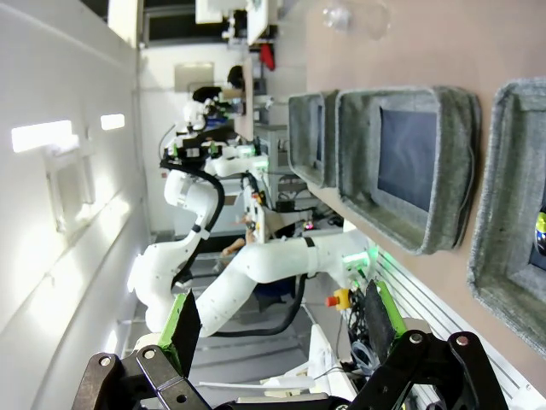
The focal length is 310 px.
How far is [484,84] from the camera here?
1.008 feet

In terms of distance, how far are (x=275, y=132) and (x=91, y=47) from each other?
281.6cm

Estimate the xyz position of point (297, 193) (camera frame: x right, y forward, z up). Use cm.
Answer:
(20.0, 237.6, 13.6)

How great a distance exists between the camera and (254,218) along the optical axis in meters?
2.702

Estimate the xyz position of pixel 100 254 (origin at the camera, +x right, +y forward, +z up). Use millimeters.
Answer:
(-1952, 3186, -498)

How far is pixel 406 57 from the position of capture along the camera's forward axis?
456 millimetres

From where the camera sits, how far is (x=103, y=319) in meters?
2.964

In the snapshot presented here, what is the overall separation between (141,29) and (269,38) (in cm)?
257.8

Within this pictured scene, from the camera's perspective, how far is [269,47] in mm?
4625

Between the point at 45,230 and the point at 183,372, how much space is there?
265.5 centimetres

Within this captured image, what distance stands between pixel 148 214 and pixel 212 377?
369.3cm

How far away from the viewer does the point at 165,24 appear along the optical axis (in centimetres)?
501.2

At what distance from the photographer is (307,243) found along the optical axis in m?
0.937

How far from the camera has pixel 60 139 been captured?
2405 millimetres

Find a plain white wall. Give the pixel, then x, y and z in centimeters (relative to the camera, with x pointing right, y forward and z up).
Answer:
[51, 240], at (-182.0, 213.7, -24.1)

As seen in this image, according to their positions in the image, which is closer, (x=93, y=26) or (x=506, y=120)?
(x=506, y=120)

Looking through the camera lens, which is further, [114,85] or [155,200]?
[155,200]

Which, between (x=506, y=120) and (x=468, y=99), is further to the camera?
(x=468, y=99)
